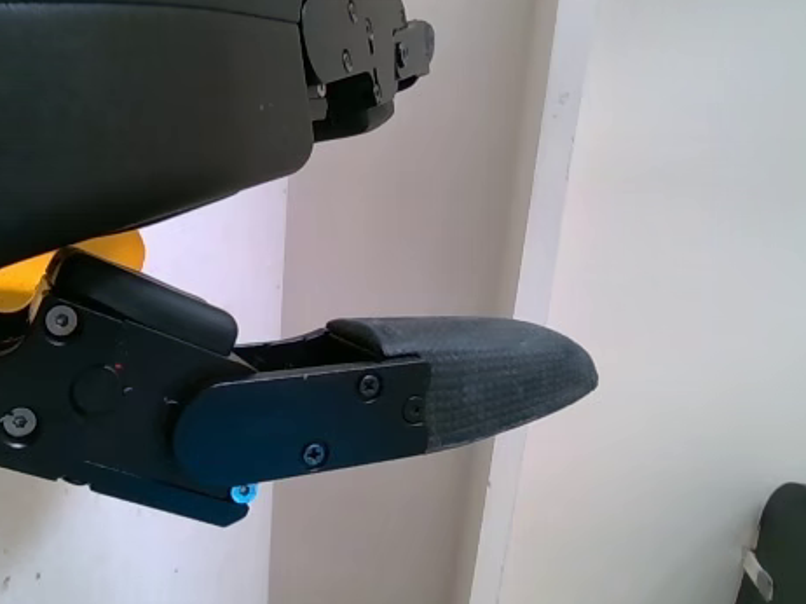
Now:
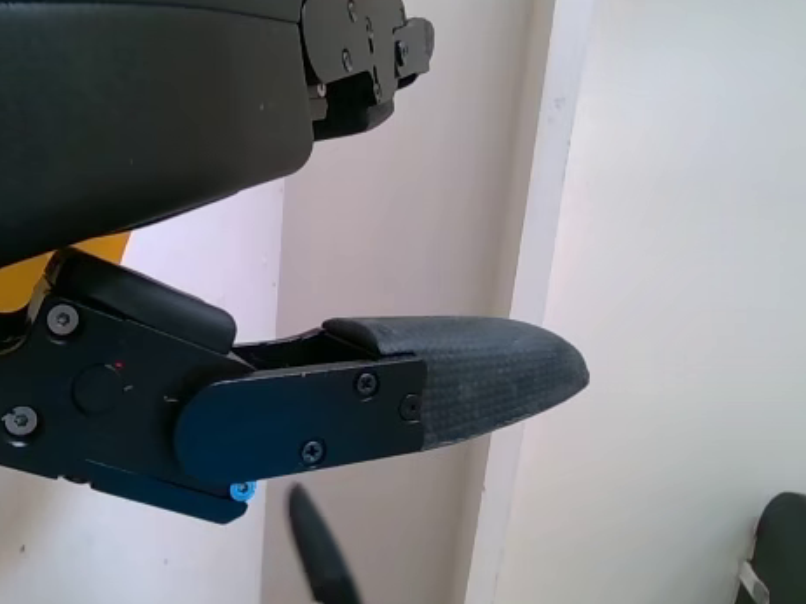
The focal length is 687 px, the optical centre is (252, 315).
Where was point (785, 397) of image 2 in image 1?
[789, 390]
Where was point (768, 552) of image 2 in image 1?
[772, 541]
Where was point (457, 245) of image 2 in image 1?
[461, 246]
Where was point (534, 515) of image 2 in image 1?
[538, 510]
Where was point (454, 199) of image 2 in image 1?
[457, 200]
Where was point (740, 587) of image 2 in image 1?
[744, 577]
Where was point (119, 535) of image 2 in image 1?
[130, 550]
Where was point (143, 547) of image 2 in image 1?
[154, 559]
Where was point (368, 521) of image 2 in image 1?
[374, 519]
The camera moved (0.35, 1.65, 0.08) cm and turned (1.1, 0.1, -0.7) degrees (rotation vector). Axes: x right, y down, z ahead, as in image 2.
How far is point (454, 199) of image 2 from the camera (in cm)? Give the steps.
Match in image 1: (457, 200)
Lens distortion: small
Without the rotation = (457, 200) rotated by (-1.1, -0.1, 0.7) degrees = (456, 216)
Shift in y = 216 - 199 = 17 px
Pixels from centre = 216 - 315 = -99 px
Depth = (focal length × move down - pixels from centre × move ahead) / shift = (687 × 1.65 - (-99) × 0.08) / 17 = (1133.55 - (-7.92)) / 17 = 1141.47 / 17 = 67.1 cm
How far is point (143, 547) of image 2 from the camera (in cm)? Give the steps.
Match in image 1: (154, 559)
Lens distortion: small
Without the rotation = (154, 559) rotated by (-1.1, -0.1, 0.7) degrees = (149, 573)
Shift in y = 573 - 547 = 26 px
Pixels from centre = 573 - 315 = 258 px
Depth = (focal length × move down - pixels from centre × move ahead) / shift = (687 × 1.65 - 258 × 0.08) / 26 = (1133.55 - 20.64) / 26 = 1112.91 / 26 = 42.8 cm
